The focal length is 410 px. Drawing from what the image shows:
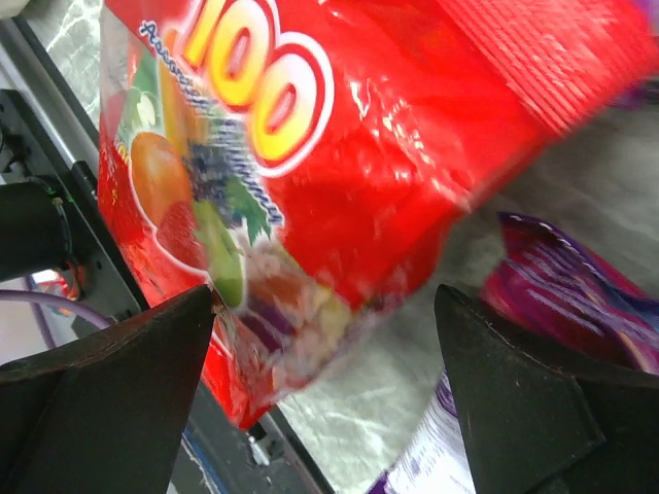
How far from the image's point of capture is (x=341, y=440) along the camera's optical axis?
21.3 centimetres

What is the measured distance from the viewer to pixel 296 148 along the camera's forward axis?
0.269ft

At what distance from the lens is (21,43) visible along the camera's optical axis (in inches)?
10.97

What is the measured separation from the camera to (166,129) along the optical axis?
0.119 meters

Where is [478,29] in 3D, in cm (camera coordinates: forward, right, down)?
(7.1, 2.5, -3.8)

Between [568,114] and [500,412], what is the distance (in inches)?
2.47

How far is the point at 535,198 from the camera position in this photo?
0.447ft

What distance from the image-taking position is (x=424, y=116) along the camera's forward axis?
0.067m

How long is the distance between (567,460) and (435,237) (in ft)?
0.139

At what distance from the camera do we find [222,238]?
11.4 cm

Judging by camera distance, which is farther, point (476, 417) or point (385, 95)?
point (476, 417)

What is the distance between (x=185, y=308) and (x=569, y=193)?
0.127 metres

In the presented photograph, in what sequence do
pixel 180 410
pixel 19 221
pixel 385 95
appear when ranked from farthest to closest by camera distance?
1. pixel 19 221
2. pixel 180 410
3. pixel 385 95

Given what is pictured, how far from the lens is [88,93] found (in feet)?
0.835

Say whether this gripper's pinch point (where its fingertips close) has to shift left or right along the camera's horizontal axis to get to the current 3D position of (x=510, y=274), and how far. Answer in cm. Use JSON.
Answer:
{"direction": "right", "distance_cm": 5.4}

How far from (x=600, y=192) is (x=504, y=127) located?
0.270ft

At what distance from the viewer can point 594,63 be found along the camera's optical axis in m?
0.070

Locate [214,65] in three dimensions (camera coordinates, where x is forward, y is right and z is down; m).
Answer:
(0.092, -0.028, -0.041)

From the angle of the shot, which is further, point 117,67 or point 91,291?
point 91,291

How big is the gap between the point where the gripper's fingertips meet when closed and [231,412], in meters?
0.058

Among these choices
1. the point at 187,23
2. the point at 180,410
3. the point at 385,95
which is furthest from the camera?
the point at 180,410

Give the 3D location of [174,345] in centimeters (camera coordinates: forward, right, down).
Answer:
(11.3, -4.6, 2.8)

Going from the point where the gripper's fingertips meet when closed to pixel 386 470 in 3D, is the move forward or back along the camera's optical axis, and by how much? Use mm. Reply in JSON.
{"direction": "forward", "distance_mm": 48}

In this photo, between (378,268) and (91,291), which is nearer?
(378,268)

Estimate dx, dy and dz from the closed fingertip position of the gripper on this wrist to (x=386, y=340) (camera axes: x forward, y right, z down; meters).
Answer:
(0.033, 0.028, 0.025)

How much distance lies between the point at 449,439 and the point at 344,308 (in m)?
0.082

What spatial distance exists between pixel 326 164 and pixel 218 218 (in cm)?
4.6
